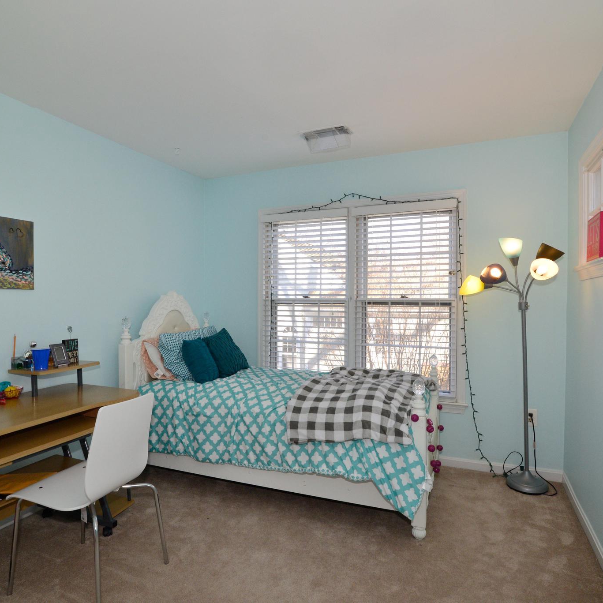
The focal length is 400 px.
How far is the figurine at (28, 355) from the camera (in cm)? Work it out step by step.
Opposite edges: (32, 340), (27, 368)
True span ≈ 16.4 cm
Span in pixels = sqrt((32 - 27)^2 + (368 - 340)^2) = 28 px
Depth = focal length * true span / span in pixels = 400 * 16.4 / 28 = 234.3 cm
